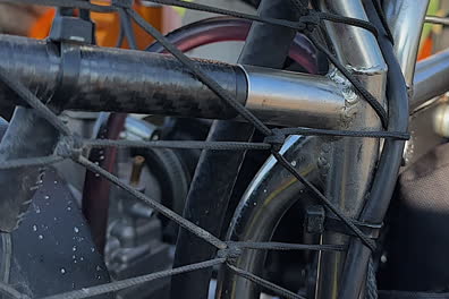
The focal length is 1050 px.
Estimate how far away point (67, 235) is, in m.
0.476
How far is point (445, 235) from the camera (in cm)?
54.3
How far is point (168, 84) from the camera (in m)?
0.397
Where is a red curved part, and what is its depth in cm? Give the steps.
Location: (117, 119)
Opposite edges: (83, 212), (251, 22)
Size in pixels = sqrt((251 - 83)**2 + (212 - 22)**2) = 254 px
Real size ~ 15.0 cm
Depth = focal length * real size / size in pixels = 1050 * 15.0 / 254 = 62.0 cm
